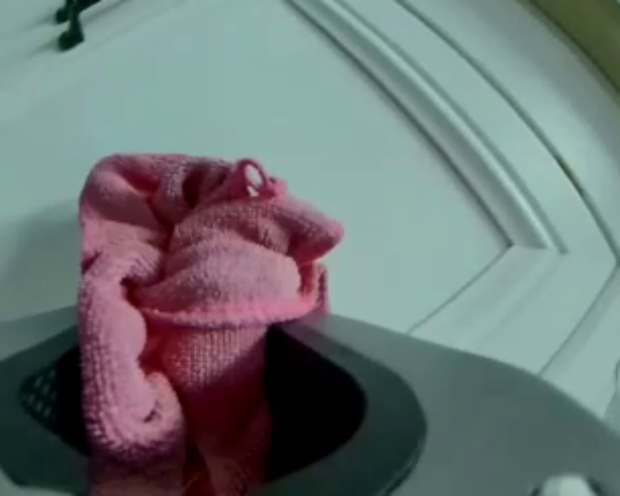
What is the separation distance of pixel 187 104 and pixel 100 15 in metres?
0.104

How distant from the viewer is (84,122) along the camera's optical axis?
117mm

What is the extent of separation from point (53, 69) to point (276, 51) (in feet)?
0.455

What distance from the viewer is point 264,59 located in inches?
5.24

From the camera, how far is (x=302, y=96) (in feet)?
0.435

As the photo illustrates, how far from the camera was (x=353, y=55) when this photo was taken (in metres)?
0.138

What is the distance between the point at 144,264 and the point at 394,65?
0.143 meters

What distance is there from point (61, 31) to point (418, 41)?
22.4 centimetres

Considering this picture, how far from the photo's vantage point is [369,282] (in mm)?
127

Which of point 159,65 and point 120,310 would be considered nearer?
point 120,310

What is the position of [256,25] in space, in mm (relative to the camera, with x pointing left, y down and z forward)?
(22, -118, 135)

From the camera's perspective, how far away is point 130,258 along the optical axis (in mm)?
80

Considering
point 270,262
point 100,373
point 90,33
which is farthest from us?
point 90,33

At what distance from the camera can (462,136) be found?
5.41 inches

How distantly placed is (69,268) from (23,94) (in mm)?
120

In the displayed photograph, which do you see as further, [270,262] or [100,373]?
[270,262]

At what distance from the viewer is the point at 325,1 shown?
0.460 feet

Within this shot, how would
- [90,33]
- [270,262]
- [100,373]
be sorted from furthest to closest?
[90,33] > [270,262] > [100,373]

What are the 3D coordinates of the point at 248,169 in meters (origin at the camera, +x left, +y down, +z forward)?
(0.019, -0.025, 0.098)

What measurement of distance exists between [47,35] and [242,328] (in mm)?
222

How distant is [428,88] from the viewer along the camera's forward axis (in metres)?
0.139

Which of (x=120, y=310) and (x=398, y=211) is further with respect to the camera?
(x=398, y=211)

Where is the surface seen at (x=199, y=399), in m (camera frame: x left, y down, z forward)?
(0.027, 0.044, 0.083)
